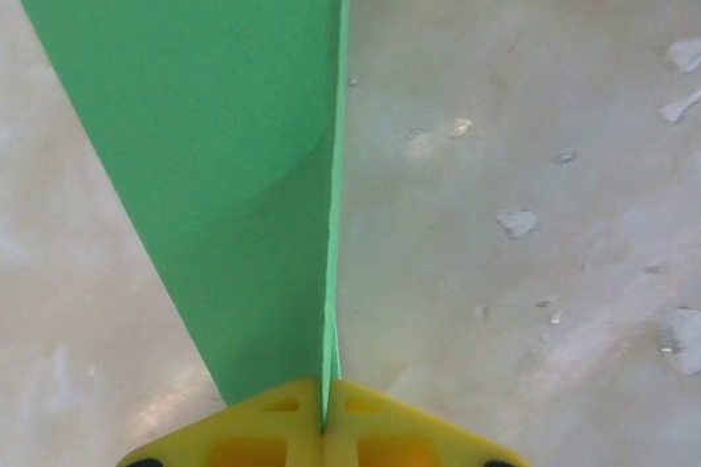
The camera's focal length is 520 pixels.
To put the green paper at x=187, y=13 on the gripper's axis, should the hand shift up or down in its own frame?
Up
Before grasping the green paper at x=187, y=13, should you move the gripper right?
No
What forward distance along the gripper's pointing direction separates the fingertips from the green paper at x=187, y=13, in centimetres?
~4.9cm
